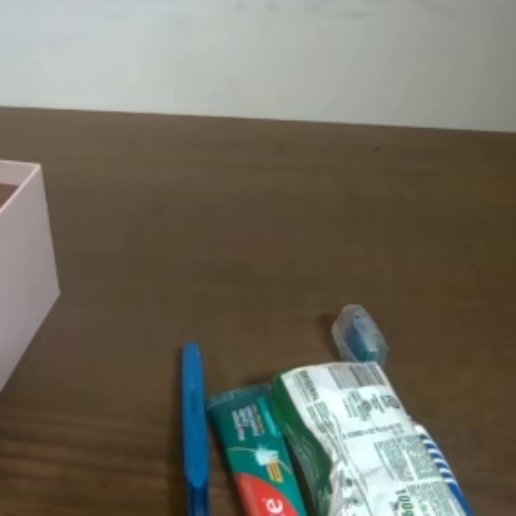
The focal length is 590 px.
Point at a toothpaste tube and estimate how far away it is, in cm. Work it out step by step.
Position in the image: (247, 431)
Edges: (229, 464), (285, 448)
Apparent size = √((285 - 229)² + (464 - 448)²) = 58 px
Actual size ≈ 2.6 cm
Depth = focal length × actual size / apparent size = 590 × 2.6 / 58 = 26.4 cm
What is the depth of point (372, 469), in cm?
23.6
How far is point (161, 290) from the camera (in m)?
0.38
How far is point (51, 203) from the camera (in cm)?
46.9
